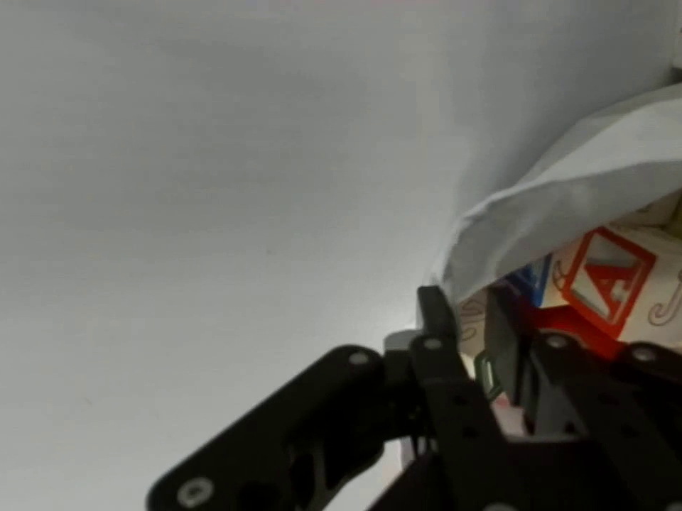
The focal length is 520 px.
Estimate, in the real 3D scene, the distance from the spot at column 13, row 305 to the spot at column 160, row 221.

45 mm.

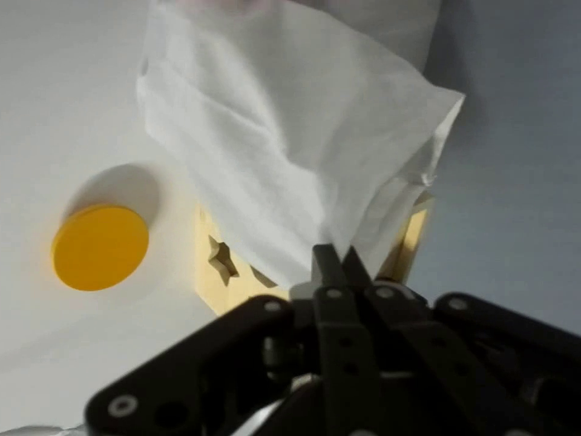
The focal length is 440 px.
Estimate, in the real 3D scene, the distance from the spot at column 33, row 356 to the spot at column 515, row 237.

488 mm.

